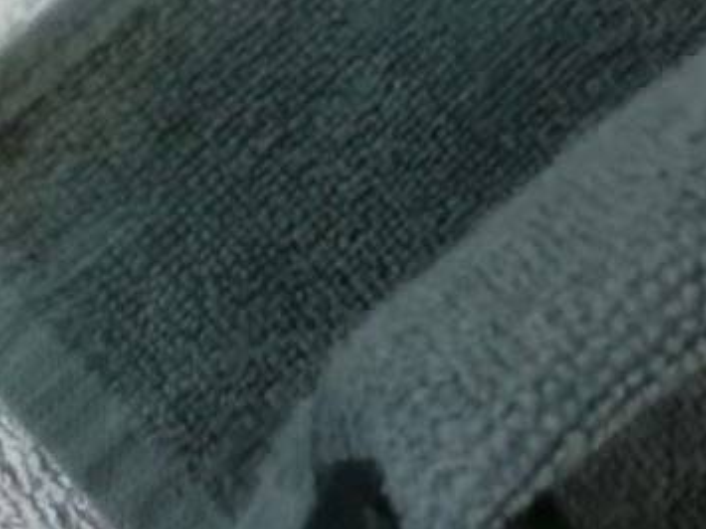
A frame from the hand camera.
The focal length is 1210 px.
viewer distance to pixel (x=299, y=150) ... 120 millimeters
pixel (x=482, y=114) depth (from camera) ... 119 millimeters
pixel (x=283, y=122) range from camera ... 121 millimeters
